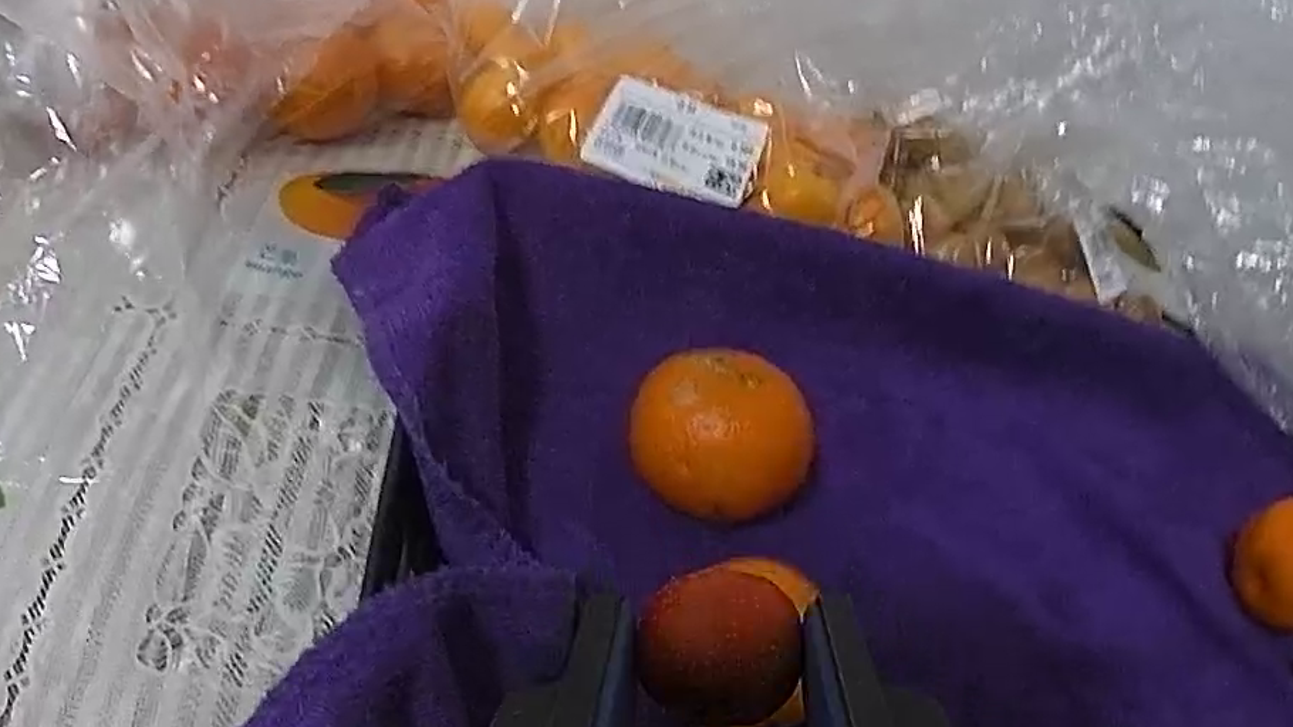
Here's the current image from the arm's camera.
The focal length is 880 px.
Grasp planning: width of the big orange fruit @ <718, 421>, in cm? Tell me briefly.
Measured across, the big orange fruit @ <718, 421> comes to 4.1 cm.

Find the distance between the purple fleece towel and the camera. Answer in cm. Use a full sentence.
From the lens, the purple fleece towel is about 24.4 cm away.

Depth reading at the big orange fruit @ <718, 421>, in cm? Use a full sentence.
The distance from the camera to the big orange fruit @ <718, 421> comes out to 18.6 cm.

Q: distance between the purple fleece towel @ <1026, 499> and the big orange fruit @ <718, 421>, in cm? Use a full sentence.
The straight-line distance between the purple fleece towel @ <1026, 499> and the big orange fruit @ <718, 421> is 11.0 cm.

